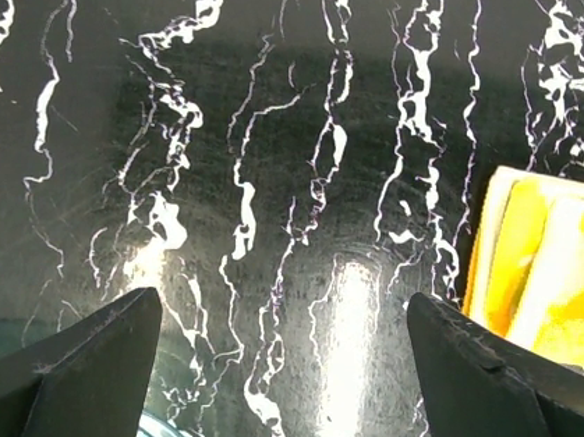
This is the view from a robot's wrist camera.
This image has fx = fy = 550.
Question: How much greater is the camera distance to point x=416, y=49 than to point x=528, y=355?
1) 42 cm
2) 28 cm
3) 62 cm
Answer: 2)

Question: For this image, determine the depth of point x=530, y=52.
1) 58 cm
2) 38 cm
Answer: 2)

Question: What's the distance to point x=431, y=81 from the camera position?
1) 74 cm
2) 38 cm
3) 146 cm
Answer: 2)

